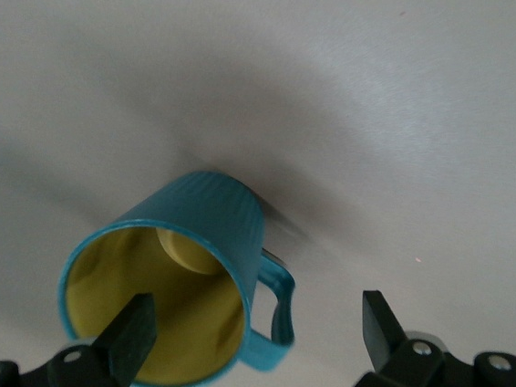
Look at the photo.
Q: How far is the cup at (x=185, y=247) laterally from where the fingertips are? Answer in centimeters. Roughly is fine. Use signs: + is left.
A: +5
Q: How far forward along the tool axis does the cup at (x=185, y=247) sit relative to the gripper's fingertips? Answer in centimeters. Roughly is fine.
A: 7
